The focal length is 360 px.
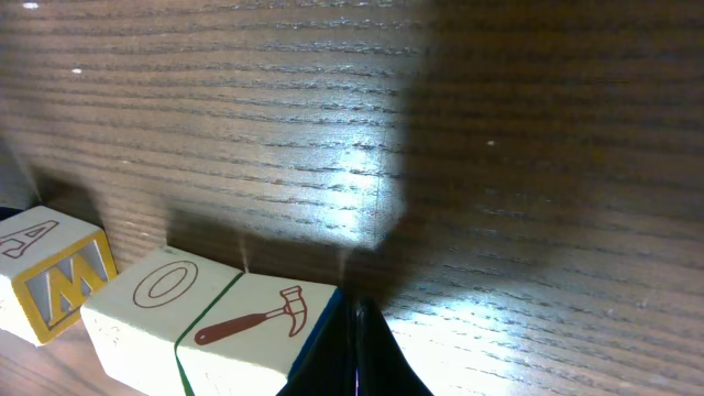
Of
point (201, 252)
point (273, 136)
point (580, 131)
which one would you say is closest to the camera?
point (580, 131)

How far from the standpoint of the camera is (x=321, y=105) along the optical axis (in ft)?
0.251

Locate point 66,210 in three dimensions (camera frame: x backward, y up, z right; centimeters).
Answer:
(-12.7, -0.5, -10.2)

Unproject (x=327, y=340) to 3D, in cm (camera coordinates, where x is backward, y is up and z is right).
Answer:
(-6.9, -2.8, -0.4)

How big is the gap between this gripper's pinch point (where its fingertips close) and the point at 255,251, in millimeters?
33

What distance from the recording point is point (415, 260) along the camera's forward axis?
0.277 feet

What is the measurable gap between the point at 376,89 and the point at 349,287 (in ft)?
0.172

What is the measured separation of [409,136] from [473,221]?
2.2 centimetres

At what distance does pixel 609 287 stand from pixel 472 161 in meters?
0.038

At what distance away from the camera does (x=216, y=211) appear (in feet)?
0.330

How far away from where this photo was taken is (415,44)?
0.064 meters

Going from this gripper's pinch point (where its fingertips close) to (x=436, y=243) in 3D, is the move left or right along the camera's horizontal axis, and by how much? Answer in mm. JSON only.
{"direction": "right", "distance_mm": 20}

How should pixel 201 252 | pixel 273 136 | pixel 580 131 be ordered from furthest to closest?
1. pixel 201 252
2. pixel 273 136
3. pixel 580 131

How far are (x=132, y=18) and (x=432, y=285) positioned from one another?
0.094 metres

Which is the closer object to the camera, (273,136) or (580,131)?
(580,131)

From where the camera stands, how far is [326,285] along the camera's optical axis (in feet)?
0.321

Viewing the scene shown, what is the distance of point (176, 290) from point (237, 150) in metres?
0.044

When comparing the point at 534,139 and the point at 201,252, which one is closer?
the point at 534,139

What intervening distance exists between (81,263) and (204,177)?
0.199 feet

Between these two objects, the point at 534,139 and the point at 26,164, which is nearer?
the point at 534,139

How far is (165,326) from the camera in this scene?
0.089 meters

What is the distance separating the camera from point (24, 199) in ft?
0.439

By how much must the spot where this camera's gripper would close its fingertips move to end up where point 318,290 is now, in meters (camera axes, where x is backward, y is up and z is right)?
(-0.002, 0.009, -0.008)

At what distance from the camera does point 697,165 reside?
2.25 inches

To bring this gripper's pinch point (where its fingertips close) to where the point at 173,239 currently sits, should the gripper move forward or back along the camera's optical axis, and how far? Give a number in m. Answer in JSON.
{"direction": "forward", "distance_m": 0.018}

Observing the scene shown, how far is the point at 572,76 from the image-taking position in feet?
0.190

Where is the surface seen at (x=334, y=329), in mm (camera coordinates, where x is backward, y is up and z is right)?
(-73, -27, -3)
